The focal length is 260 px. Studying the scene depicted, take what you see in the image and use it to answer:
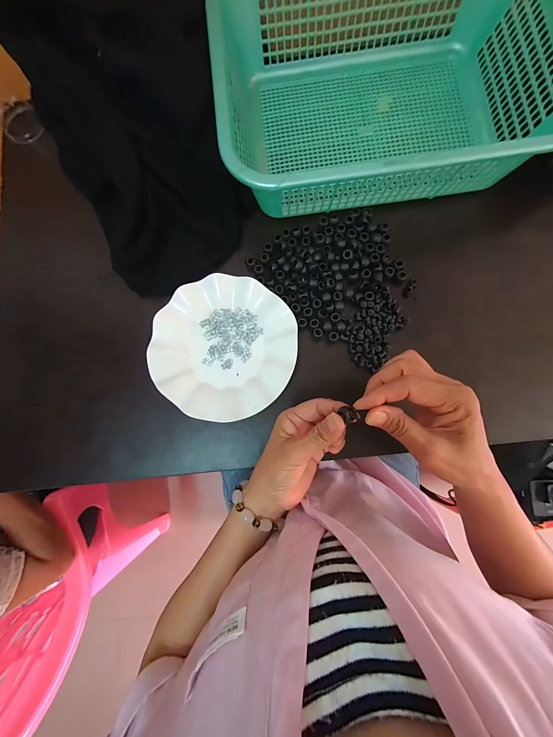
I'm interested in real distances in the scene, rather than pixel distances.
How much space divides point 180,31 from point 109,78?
99mm

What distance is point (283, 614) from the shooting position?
6.77 inches

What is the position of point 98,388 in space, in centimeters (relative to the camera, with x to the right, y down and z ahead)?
(-24.2, 2.7, 35.8)

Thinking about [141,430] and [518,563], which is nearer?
[518,563]

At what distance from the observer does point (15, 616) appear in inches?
25.84

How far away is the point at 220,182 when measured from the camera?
13.24 inches

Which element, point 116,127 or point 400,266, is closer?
point 116,127

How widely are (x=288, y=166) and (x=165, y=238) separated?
210mm

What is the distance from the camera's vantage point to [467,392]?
0.650ft

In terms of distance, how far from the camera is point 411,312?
1.156ft

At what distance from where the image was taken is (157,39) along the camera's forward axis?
275 millimetres

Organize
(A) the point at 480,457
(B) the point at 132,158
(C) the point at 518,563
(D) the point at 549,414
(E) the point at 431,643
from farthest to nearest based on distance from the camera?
1. (D) the point at 549,414
2. (B) the point at 132,158
3. (C) the point at 518,563
4. (A) the point at 480,457
5. (E) the point at 431,643

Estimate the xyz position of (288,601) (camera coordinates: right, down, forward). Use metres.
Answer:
(0.008, 0.158, 0.178)

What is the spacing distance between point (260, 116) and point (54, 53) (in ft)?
0.795

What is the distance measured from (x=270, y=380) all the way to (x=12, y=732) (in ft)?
2.341

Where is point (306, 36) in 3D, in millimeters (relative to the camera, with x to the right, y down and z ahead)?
(42, -458, 362)

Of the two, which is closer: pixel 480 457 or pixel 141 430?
pixel 480 457

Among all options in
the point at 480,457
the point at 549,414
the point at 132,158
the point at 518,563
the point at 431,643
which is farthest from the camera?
the point at 549,414

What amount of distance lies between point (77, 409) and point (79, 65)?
0.370 m

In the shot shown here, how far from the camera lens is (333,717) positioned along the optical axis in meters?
0.147

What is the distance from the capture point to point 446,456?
0.203 metres

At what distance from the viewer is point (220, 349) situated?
35.0cm

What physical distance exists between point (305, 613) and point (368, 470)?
26.8cm
